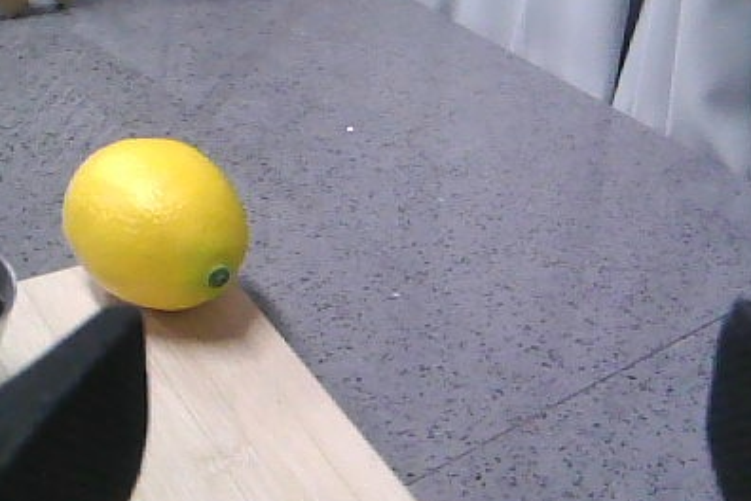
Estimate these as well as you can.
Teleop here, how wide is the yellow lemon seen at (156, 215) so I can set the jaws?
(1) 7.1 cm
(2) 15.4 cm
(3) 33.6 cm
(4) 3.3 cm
1

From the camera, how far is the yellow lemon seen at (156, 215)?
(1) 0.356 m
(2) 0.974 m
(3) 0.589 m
1

